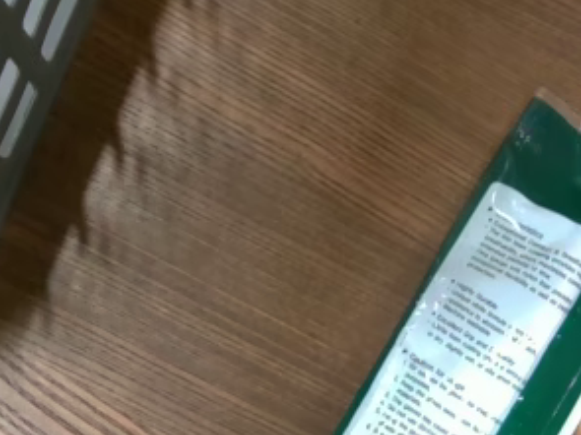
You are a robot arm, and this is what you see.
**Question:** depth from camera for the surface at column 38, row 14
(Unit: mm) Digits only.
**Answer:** 199

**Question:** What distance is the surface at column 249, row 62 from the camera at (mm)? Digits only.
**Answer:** 275

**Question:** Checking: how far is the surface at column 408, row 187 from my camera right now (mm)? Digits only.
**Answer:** 268

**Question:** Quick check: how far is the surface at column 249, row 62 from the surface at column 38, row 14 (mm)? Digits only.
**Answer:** 97

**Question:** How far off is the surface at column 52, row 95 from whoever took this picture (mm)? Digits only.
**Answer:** 243

